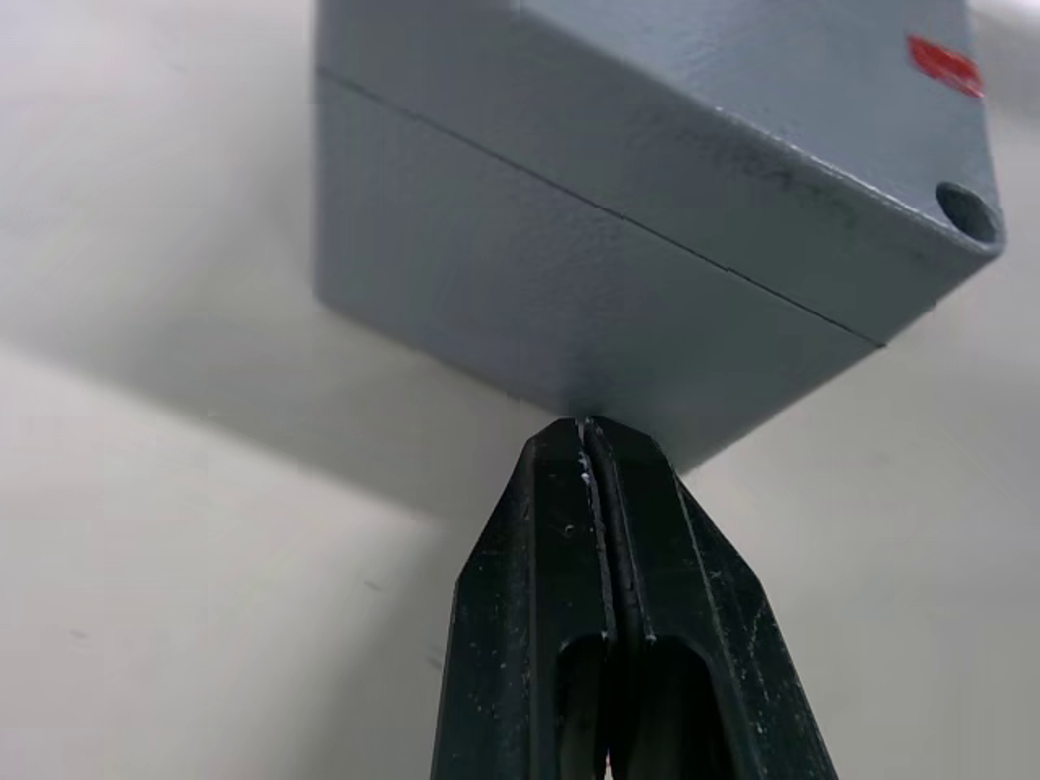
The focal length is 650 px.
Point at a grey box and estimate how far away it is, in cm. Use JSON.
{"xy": [652, 212], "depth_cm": 6.7}
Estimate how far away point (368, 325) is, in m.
0.106
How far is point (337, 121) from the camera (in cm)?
6.9
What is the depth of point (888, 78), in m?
0.072
